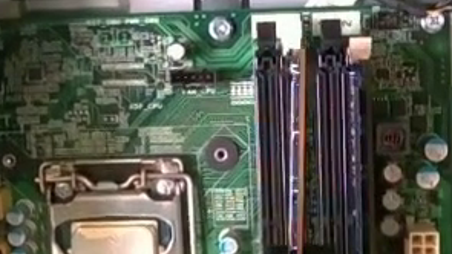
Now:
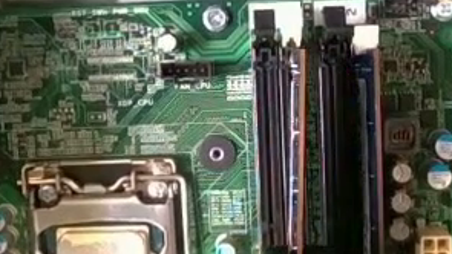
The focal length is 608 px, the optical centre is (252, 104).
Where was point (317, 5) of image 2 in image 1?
[315, 17]
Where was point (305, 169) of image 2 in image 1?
[304, 169]
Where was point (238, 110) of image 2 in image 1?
[241, 114]
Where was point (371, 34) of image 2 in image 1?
[365, 45]
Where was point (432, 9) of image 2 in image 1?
[422, 22]
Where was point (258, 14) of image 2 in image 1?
[260, 26]
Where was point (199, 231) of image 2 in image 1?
[204, 226]
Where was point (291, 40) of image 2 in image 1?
[291, 50]
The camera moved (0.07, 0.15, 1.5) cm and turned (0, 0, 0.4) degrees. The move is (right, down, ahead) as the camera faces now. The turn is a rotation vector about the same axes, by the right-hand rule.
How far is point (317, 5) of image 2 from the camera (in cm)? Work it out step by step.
Same point in image 1: (315, 17)
Lens distortion: small
Without the rotation = (315, 17) rotated by (0, 0, -0.4) degrees = (314, 17)
Parallax in y = 17 - 5 = 12 px
Pixels from centre = 17 - 104 = -87 px
Depth = (focal length * move down - pixels from centre * move ahead) / parallax = (608 * 0.15 - (-87) * 1.5) / 12 = (91.2 - (-130.5)) / 12 = 221.7 / 12 = 18.5 cm
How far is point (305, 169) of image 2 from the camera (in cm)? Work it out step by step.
Same point in image 1: (304, 169)
Lens distortion: small
Without the rotation = (304, 169) rotated by (0, 0, -0.4) degrees = (304, 169)
Parallax in x = 304 - 305 = -1 px, too small to triangulate
Estimated depth ~ 18.1 cm
